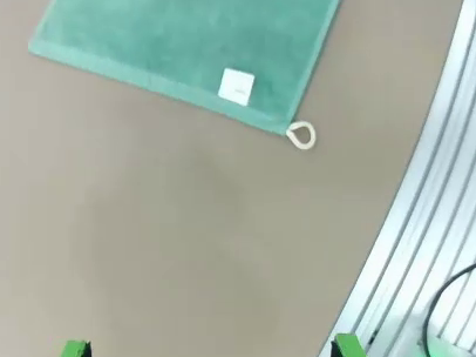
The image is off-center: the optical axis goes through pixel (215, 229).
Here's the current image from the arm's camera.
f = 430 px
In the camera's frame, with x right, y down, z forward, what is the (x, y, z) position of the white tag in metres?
(0.023, -0.155, 0.430)
